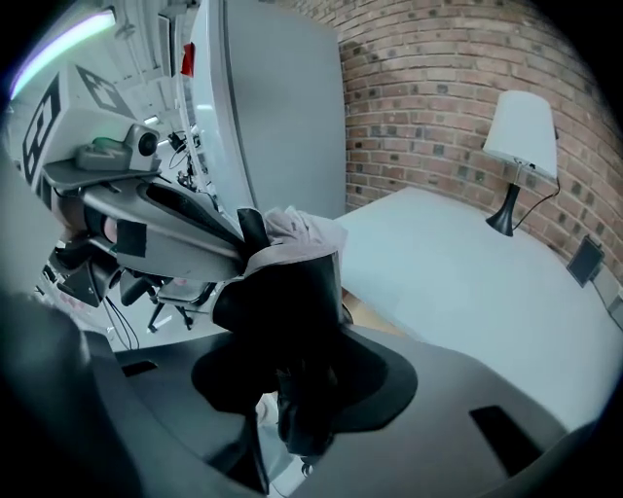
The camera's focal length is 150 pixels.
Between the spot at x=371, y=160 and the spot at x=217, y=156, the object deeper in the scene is the spot at x=371, y=160.
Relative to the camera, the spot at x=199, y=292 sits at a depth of 0.607 metres.
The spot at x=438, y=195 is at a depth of 0.431 metres.
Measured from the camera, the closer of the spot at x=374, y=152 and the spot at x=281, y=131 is the spot at x=281, y=131.
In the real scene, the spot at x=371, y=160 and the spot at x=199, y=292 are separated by 1.056 metres, point to point.
